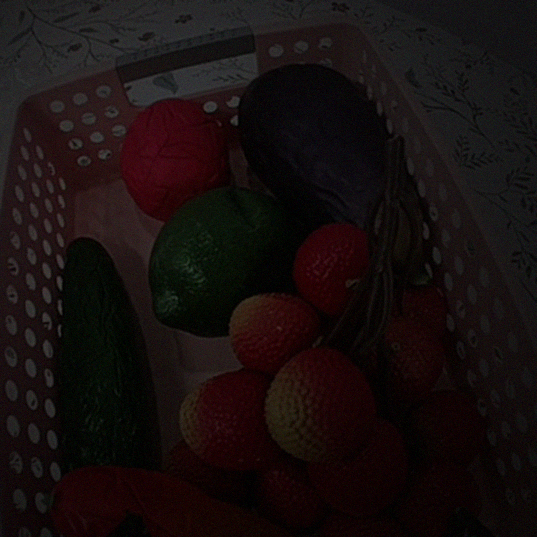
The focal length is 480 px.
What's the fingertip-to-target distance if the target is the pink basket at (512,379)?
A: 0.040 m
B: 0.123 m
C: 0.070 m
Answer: B: 0.123 m
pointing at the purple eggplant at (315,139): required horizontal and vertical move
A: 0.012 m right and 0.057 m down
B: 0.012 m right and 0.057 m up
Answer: B: 0.012 m right and 0.057 m up
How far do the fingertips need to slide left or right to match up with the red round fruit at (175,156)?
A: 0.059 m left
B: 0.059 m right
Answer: A: 0.059 m left
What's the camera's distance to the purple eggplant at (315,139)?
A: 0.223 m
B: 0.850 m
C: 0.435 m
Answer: A: 0.223 m
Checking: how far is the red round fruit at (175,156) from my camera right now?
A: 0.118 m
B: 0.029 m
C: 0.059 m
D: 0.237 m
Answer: D: 0.237 m
